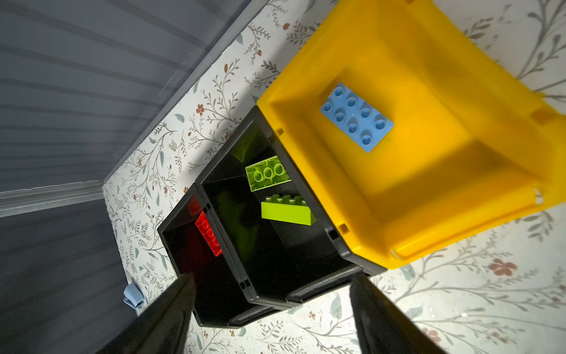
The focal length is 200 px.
Does dragging the yellow bin at (457, 172) rightward take it away from the middle of the image?

Yes.

If a printed copy of the photo were rotated by 180 degrees twice, where would the yellow bin at (457, 172) be, right or left?

Right.

